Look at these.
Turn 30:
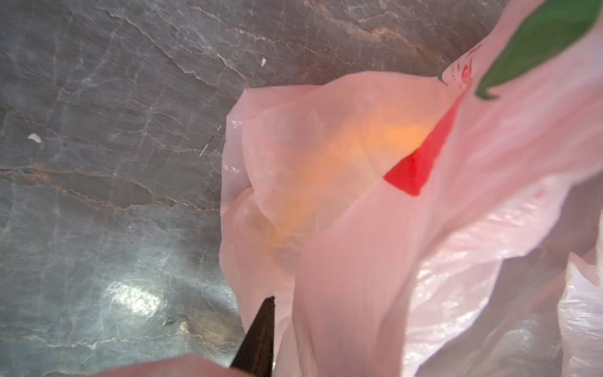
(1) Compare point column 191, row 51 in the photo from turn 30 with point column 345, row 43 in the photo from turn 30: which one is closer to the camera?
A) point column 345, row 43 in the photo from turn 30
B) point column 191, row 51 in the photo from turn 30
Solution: B
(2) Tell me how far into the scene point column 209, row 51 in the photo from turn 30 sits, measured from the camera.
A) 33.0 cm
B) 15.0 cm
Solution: B
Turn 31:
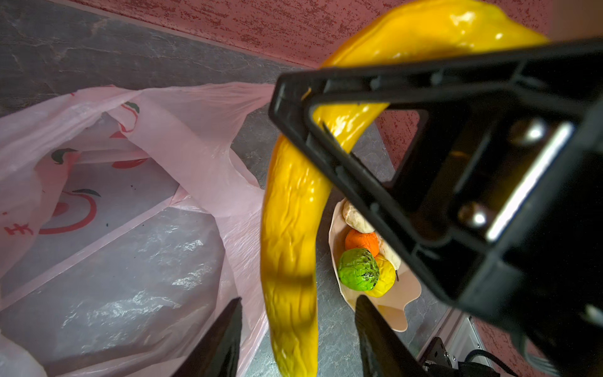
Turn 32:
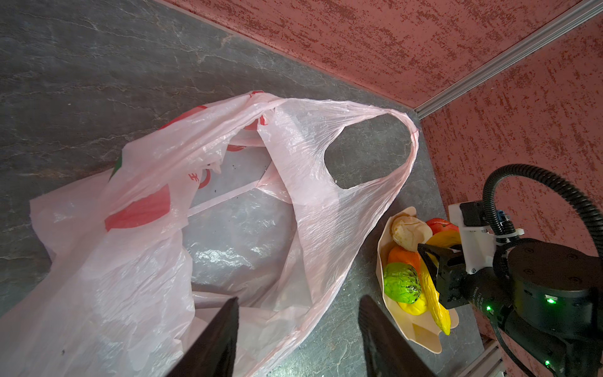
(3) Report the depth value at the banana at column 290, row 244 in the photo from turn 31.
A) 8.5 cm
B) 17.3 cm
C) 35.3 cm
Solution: A
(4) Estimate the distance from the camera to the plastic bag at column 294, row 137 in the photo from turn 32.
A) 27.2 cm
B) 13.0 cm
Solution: A
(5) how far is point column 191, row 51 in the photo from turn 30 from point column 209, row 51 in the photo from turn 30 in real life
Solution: 1.2 cm
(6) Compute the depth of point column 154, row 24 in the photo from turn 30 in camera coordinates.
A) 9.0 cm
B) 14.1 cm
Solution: B
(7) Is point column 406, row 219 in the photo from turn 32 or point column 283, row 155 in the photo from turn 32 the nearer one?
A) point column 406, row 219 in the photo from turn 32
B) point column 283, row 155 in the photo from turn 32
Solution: B
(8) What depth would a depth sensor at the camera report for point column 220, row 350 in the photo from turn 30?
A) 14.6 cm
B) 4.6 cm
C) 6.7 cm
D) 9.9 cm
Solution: A
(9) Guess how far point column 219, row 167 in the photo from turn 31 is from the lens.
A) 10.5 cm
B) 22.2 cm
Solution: B
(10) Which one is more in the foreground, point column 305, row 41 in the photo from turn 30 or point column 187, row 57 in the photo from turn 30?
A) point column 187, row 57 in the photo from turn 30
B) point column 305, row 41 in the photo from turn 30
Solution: A
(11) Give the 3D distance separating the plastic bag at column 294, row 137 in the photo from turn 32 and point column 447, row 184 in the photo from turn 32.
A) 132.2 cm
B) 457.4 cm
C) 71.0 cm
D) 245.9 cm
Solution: C
